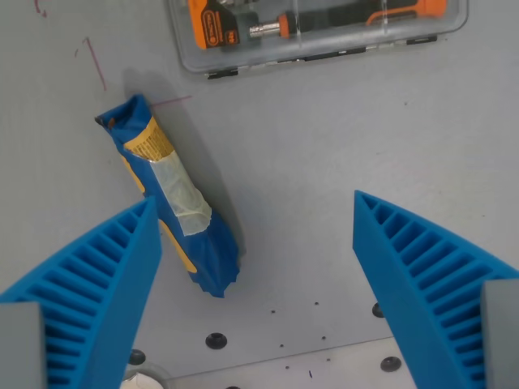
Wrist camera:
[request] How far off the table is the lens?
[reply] The camera is 32.2 cm above the table.
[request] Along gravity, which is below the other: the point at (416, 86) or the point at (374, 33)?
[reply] The one that's lower is the point at (416, 86).
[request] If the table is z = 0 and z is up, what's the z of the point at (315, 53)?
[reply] Relative to the table, the height of the point at (315, 53) is 2.2 cm.
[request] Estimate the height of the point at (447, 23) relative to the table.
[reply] Relative to the table, the height of the point at (447, 23) is 2.2 cm.
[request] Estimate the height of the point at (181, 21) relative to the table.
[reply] Relative to the table, the height of the point at (181, 21) is 2.0 cm.
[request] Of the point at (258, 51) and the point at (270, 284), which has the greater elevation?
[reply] Of the point at (258, 51) and the point at (270, 284), the point at (258, 51) is higher.
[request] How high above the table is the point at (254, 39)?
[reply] Relative to the table, the height of the point at (254, 39) is 2.1 cm.
